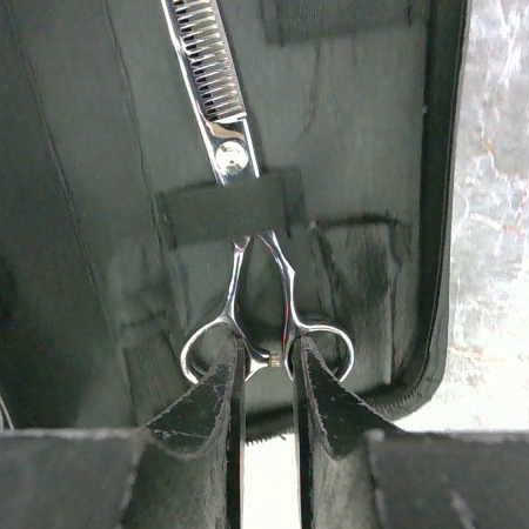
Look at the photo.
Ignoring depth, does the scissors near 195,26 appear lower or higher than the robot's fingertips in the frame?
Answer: higher
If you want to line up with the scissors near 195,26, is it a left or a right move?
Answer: left
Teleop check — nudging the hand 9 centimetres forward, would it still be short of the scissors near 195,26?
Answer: no
